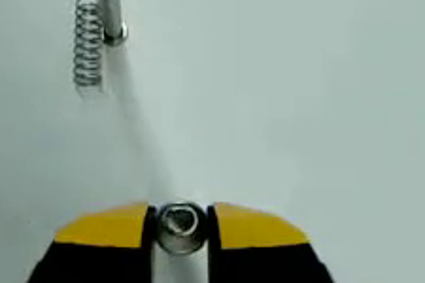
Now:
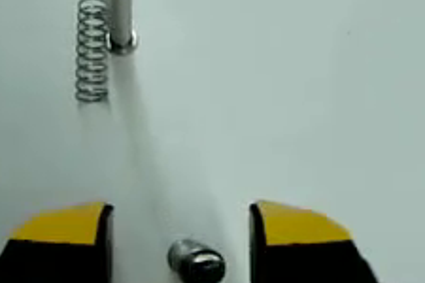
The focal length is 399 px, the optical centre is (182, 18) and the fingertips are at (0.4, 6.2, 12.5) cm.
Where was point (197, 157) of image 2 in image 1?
[182, 137]
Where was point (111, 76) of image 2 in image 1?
[104, 63]
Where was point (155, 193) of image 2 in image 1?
[150, 172]
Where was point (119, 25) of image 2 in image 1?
[111, 20]
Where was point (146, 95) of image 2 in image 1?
[136, 81]
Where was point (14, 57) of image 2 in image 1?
[21, 50]
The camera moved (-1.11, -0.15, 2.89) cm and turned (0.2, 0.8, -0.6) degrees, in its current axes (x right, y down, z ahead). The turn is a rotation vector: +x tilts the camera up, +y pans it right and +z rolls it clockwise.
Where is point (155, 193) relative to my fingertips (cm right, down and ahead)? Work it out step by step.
In image 1: (150, 172)
Lens distortion: too large to triangulate
Estimated depth ≈ 16.9 cm
Right of the camera ≈ -1.2 cm
Down from the camera ≈ 8.0 cm
Offset = (right, down, depth) - fingertips = (-1.2, 8.0, 16.9) - (0.4, 6.2, 12.5) = (-1.6, 1.8, 4.4) cm
Between the fingers? no
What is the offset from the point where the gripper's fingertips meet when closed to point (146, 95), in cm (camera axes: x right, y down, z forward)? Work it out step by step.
In image 1: (136, 81)
Lens distortion: small
Without the rotation = (136, 81) rotated by (-0.2, -0.8, 0.6) degrees = (130, 82)
Disparity in x = 130 - 146 = -16 px
Pixels from centre = 130 - 182 = -52 px
Depth = (focal length * move right - pixels from centre * move ahead) / disparity = (399 * (-1.11) - (-52) * 2.89) / (-16) = (-442.89 - (-150.28)) / (-16) = -292.61 / (-16) = 18.3 cm
Right of the camera = (x - centre x) * depth / focal length = (146 - 182) * 18.3 / 399 = -1.7 cm
Down from the camera = (y - centre y) * depth / focal length = (95 - 18) * 18.3 / 399 = 3.5 cm
Offset = (right, down, depth) - fingertips = (-1.7, 3.5, 18.3) - (0.4, 6.2, 12.5) = (-2.1, -2.7, 5.8) cm
Between the fingers? no
